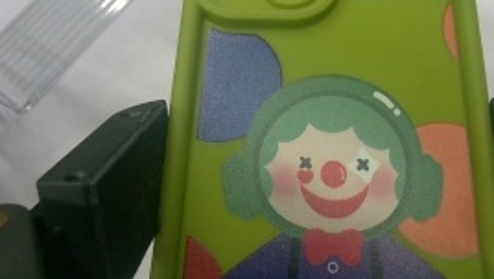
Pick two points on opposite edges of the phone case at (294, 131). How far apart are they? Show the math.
True span ≈ 6.6 cm
Opposite edges: (170, 131), (491, 131)
Span in the image = 491 − 170 = 321 px
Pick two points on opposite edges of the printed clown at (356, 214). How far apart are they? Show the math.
True span ≈ 3.9 cm
Opposite edges: (236, 214), (434, 214)
Span in the image = 434 − 236 = 198 px
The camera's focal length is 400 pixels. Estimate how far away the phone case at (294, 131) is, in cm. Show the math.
Distance = focal length × true span / span in the image = 400 × 6.6 / 321 = 8.2 cm
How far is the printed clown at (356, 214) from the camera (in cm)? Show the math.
Distance = focal length × true span / span in the image = 400 × 3.9 / 198 = 7.9 cm
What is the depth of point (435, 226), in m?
0.078
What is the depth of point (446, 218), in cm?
7.8
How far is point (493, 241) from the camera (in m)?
0.075
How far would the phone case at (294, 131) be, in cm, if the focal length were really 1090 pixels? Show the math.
Distance = focal length × true span / span in the image = 1090 × 6.6 / 321 = 22.4 cm
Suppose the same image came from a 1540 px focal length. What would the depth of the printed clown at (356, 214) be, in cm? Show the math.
Distance = focal length × true span / span in the image = 1540 × 3.9 / 198 = 30.3 cm
